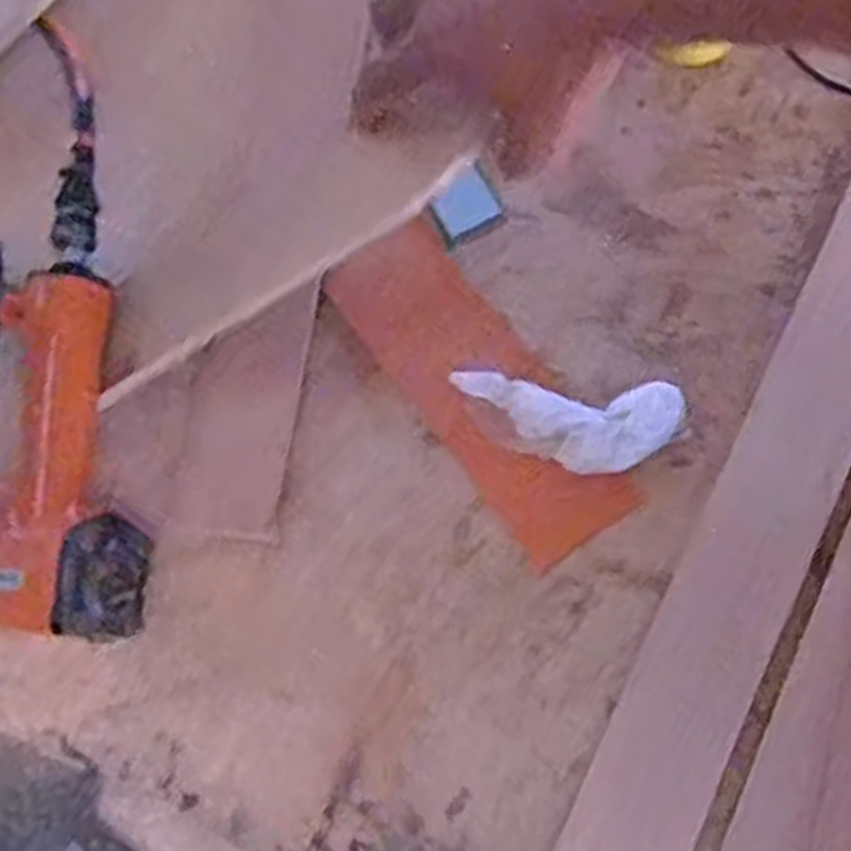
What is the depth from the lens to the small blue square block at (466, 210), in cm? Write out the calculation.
Edge pixels: (436, 227), (495, 188)
Real span parallel to the image plane ~ 4.3 cm
Span in the image = sqrt((495 - 436)**2 + (227 - 188)**2) = 71 px
Focal length ~ 1070 px
Depth = focal length * real span / span in the image = 1070 * 4.3 / 71 = 64.8 cm
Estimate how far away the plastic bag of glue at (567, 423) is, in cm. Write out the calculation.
Edge pixels: (453, 387), (685, 400)
Real span parallel to the image plane ~ 12.8 cm
Span in the image = sqrt((685 - 453)**2 + (400 - 387)**2) = 232 px
Depth = focal length * real span / span in the image = 1070 * 12.8 / 232 = 59.0 cm
